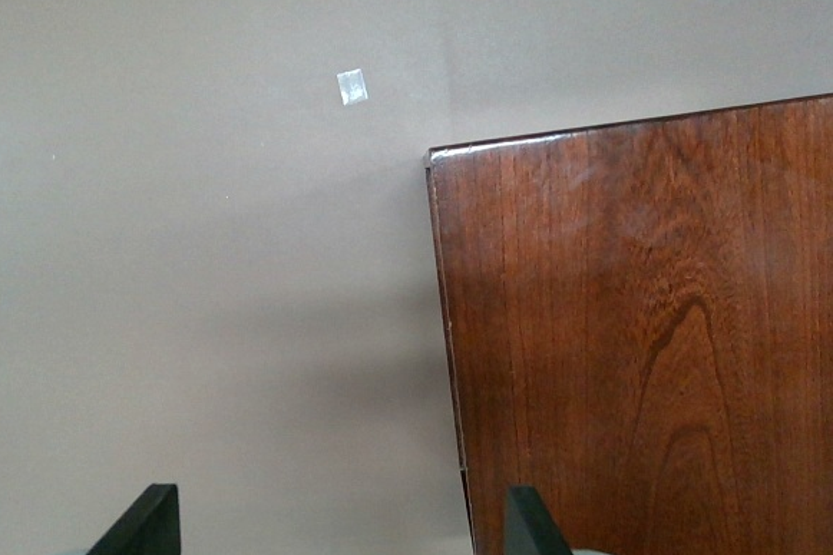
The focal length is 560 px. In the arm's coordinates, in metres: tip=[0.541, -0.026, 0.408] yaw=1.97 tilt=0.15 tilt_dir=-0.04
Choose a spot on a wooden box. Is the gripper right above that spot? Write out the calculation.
Wooden box: pixel (647, 354)
Where the gripper would land: (394, 258)
Offset right in the picture ≈ 0.171 m
Offset up in the picture ≈ -0.029 m
Picture right, in the arm's axes = (cos(yaw), sin(yaw)) = (cos(1.97), sin(1.97)) = (-0.389, 0.921)
Picture up, in the arm's axes = (-sin(yaw), cos(yaw)) = (-0.921, -0.389)
Move = offset right × picture right + offset up × picture up = 0.171 × (-0.389, 0.921) + (-0.029) × (-0.921, -0.389) = (-0.040, 0.169) m
Target = tip + move = (0.541, -0.026) + (-0.040, 0.169) = (0.501, 0.143) m
Distance to move = √((-0.040)² + 0.169²) = 0.174 m
Lined up (within 0.02 m)? 0.174 ≥ 0.02, so no
